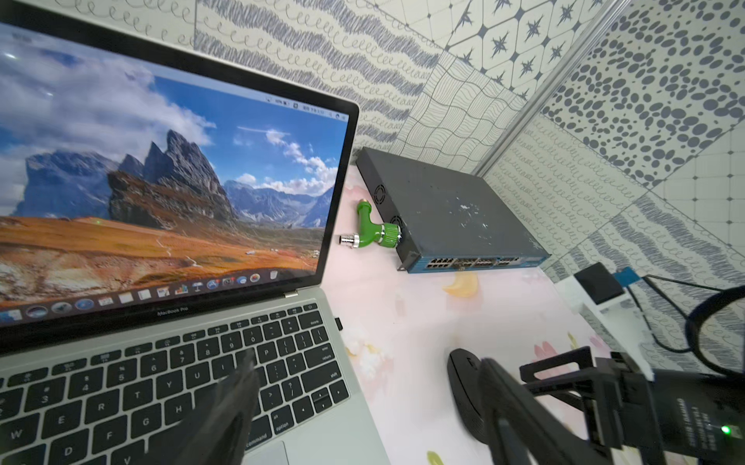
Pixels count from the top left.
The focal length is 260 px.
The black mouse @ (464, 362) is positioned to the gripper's right.
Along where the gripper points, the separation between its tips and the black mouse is one hundred sixty-six millimetres.
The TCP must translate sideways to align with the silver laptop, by one hundred forty millimetres left.
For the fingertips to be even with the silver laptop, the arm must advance one hundred twenty-six millimetres.
